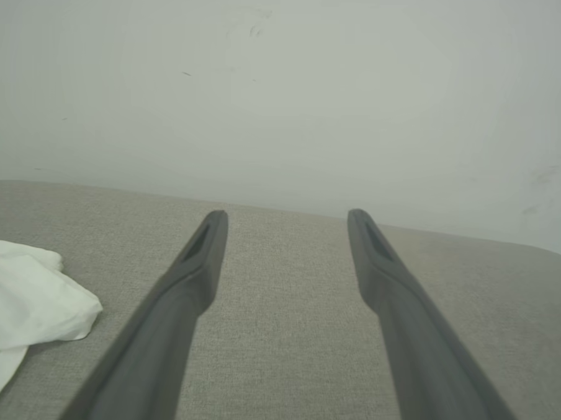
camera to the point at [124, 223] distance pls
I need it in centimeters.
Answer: The camera is 37.9 cm from the point at [124, 223].
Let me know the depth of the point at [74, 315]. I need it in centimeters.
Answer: Maybe 23.5 cm.
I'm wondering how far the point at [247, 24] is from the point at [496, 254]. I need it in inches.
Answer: The distance is about 23.0 in.
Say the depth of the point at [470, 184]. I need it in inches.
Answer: 26.6 in, roughly.
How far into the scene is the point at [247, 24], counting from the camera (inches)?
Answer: Around 19.5 in.
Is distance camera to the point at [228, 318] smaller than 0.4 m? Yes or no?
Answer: Yes.
